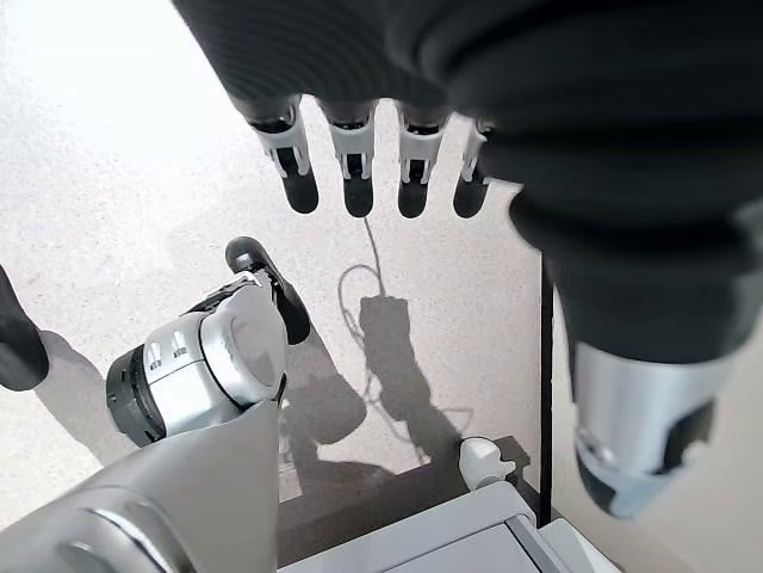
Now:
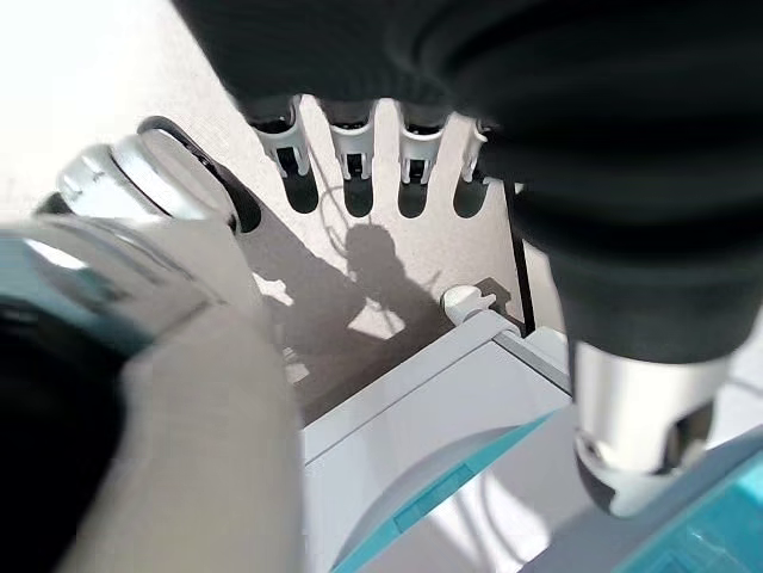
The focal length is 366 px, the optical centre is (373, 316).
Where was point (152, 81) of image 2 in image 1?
[251, 208]
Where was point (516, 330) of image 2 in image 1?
[532, 516]
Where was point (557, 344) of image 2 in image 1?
[574, 548]
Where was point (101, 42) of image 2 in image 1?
[222, 172]
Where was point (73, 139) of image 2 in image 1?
[169, 237]
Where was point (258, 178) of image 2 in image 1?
[313, 298]
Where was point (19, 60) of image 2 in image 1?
[150, 171]
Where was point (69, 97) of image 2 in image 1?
[180, 206]
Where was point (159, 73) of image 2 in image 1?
[259, 203]
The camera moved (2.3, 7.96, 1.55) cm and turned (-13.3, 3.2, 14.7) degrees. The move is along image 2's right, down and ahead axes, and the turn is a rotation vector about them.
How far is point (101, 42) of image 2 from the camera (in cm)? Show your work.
Match in image 1: (222, 172)
Lens distortion: too large to triangulate
Estimated depth ~ 49.2 cm
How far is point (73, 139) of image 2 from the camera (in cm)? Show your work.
Match in image 1: (169, 237)
Lens distortion: too large to triangulate
Estimated depth ~ 51.5 cm
